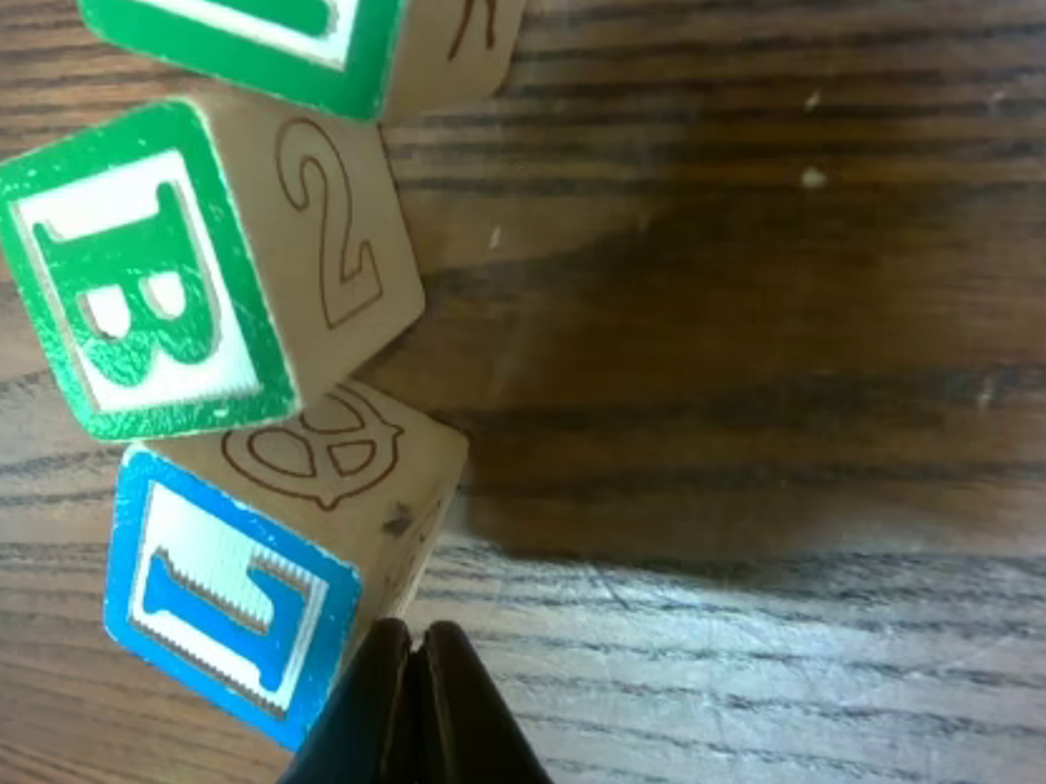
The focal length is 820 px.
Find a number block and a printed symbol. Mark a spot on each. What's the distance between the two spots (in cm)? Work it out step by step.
Number block: at (345, 13), depth ≈ 6.0 cm
Printed symbol: at (315, 458), depth ≈ 9.3 cm
Offset across the image ≈ 3.7 cm
Depth offset = 9.3 − 6.0 = 3.3 cm
Straight-line distance = √(offset across the image² + depth offset²) = √(3.7² + 3.3²) = 5.0 cm
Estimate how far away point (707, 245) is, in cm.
8.4
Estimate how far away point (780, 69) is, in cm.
7.6
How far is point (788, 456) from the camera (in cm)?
8.8
